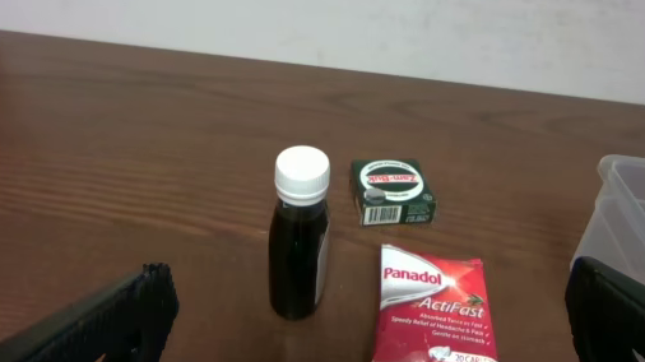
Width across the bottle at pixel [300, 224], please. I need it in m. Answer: about 0.033 metres
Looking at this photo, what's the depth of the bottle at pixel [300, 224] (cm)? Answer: about 22.8 centimetres
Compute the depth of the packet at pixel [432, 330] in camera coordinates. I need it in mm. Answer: about 233 millimetres
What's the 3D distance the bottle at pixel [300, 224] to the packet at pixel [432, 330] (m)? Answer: about 0.096 metres
